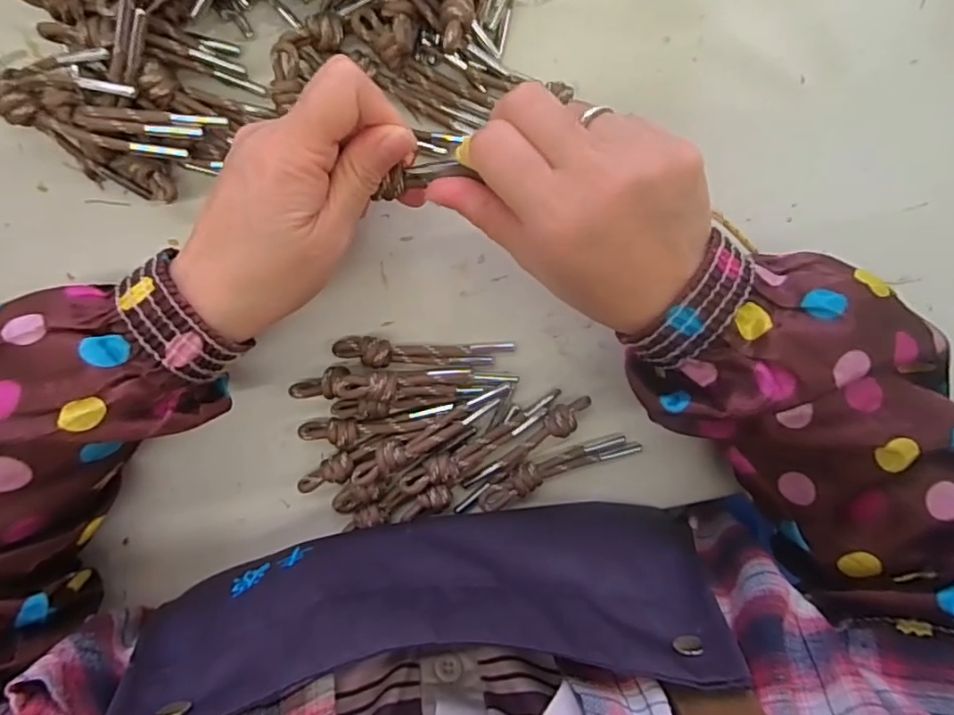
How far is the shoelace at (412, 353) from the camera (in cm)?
30.1
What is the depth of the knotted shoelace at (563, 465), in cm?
30.9
